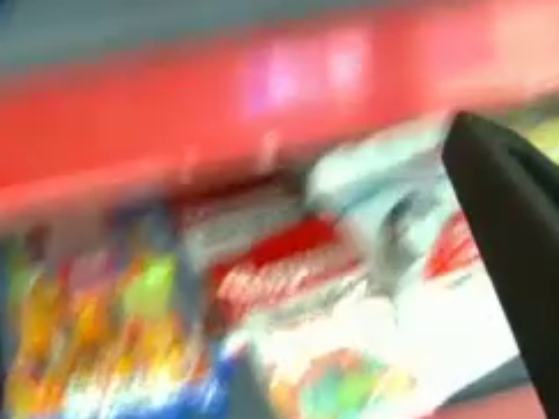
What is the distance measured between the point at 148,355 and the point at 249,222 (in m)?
0.156

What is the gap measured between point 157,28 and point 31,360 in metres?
0.390

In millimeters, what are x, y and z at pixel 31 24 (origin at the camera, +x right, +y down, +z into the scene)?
(-74, -55, 216)

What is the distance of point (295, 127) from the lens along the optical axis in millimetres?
246

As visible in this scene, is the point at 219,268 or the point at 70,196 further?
the point at 219,268

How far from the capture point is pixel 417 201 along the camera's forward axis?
674 mm

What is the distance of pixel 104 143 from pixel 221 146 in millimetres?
37

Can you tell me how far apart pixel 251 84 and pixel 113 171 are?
50 mm

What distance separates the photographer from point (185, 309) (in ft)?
1.951

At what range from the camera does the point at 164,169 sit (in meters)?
0.232

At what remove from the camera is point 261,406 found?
584mm

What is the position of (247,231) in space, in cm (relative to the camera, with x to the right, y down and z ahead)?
(-3.0, 1.9, 65.2)

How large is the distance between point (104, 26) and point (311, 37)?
63mm

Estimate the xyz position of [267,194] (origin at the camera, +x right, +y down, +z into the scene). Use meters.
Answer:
(-0.014, -0.013, 0.689)

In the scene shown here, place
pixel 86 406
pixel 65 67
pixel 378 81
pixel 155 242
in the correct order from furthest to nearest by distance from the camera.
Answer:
1. pixel 155 242
2. pixel 86 406
3. pixel 378 81
4. pixel 65 67

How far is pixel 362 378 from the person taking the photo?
1.976 ft

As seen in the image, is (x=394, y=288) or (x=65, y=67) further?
(x=394, y=288)

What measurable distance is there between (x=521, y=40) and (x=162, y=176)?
12.6cm

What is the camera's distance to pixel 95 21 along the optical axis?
21.9 centimetres

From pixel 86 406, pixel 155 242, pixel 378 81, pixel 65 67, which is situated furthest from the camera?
pixel 155 242

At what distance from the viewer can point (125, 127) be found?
0.221 meters

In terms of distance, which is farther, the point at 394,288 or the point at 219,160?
the point at 394,288

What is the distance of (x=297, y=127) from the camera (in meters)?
0.246
